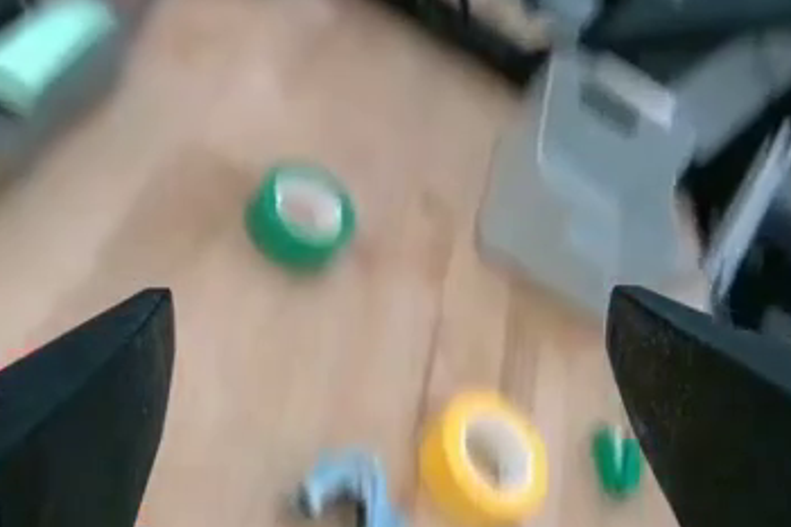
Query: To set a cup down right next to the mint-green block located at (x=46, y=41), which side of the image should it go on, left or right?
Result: left
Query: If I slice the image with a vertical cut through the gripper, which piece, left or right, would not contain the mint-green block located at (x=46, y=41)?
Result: right
